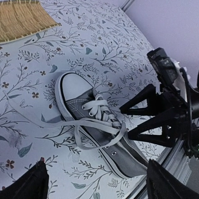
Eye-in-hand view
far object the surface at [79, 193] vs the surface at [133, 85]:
The surface at [133, 85]
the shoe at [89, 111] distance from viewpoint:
23.6 centimetres
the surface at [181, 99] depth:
20.0 centimetres
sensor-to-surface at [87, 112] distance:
23.6 centimetres
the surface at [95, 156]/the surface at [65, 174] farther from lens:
The surface at [95, 156]
